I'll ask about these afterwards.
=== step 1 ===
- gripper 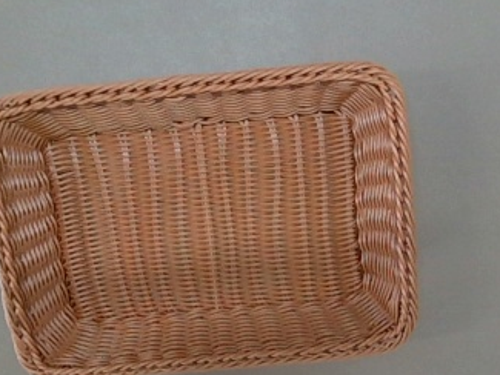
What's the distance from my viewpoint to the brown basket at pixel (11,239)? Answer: 478 mm
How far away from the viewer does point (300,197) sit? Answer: 539 mm
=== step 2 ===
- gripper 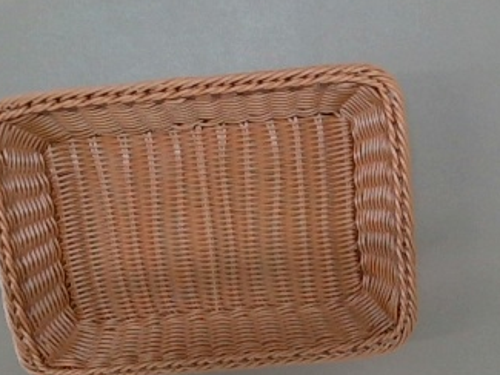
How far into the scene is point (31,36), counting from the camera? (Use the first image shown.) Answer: 521 mm
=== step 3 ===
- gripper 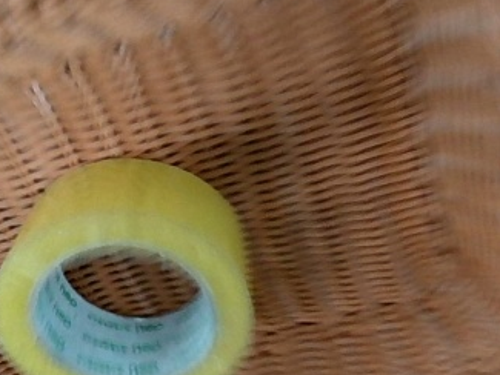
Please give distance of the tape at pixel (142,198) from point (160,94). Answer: 51 mm
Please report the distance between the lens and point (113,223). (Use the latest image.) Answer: 234 mm
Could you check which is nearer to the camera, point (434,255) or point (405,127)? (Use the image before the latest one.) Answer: point (405,127)
